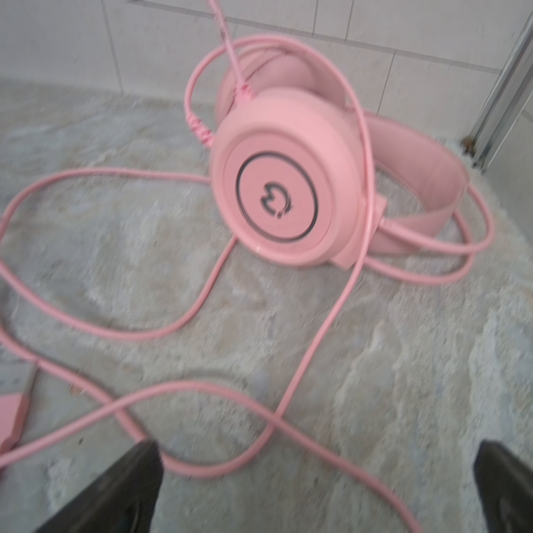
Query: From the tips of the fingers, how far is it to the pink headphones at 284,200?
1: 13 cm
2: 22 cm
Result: 1: 13 cm
